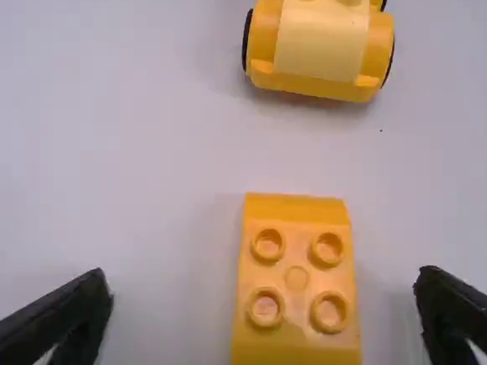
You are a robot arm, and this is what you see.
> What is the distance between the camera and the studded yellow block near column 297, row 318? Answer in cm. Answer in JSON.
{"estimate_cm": 8.0}
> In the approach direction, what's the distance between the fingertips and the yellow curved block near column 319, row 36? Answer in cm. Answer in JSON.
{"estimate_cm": 5.4}
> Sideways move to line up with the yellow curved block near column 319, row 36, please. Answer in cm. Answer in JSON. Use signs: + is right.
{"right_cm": 2.0}
